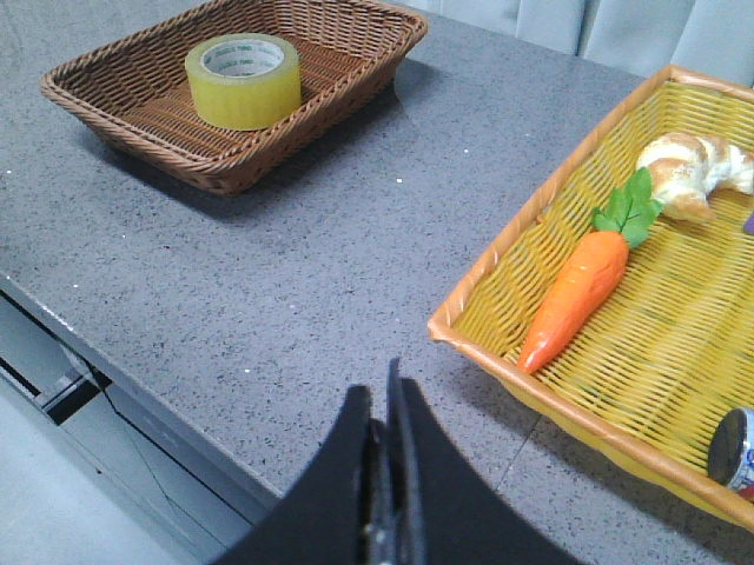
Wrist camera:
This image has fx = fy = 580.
If the toy carrot is struck on the side facing away from the tape, which way does it get knocked from the camera's view, right or left? Left
Reading the objects left to right like words in a sentence, does the tape come before or after the toy carrot? Before
Assuming grippers parked at each side edge of the image and the closer one picks things up, will the left gripper pick up the yellow basket at (642, 387)? No
